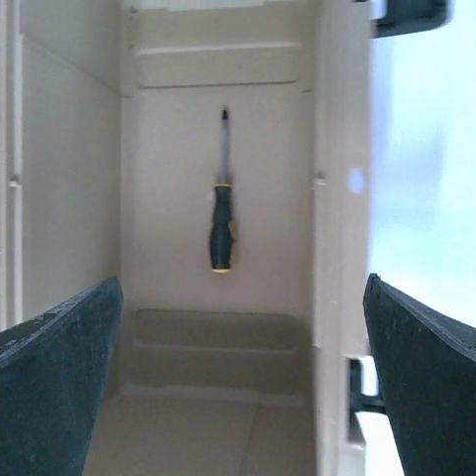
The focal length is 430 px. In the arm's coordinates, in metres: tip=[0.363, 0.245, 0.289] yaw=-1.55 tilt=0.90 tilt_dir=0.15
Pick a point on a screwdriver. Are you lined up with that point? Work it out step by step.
Screwdriver: pixel (220, 240)
Spot straight below the gripper: (287, 253)
Offset right in the image ≈ -0.062 m
Offset up in the image ≈ 0.013 m
Image right, in the arm's axes = (cos(yaw), sin(yaw)) = (cos(-1.55), sin(-1.55)) = (0.021, -1.000)
Image up, in the arm's axes = (-sin(yaw), cos(yaw)) = (1.000, 0.021)
Move = offset right × image right + offset up × image up = -0.062 × (0.021, -1.000) + 0.013 × (1.000, 0.021) = (0.012, 0.062) m
Goal = tip + move = (0.363, 0.245) + (0.012, 0.062) = (0.375, 0.307) m
Distance to move = √(0.012² + 0.062²) = 0.063 m
Lined up (within 0.02 m)? 0.063 ≥ 0.02, so no
